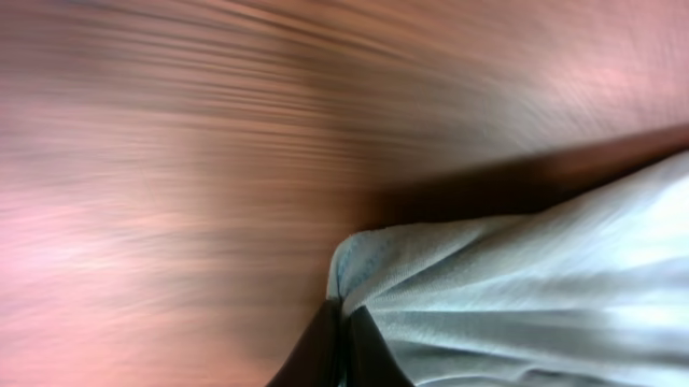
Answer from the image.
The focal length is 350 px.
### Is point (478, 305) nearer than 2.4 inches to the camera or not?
Nope

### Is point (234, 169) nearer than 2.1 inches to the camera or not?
Nope

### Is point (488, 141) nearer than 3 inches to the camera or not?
Nope

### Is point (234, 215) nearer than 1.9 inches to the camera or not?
Nope

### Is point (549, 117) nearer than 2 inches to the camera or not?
Nope

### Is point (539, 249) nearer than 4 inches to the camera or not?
Nope

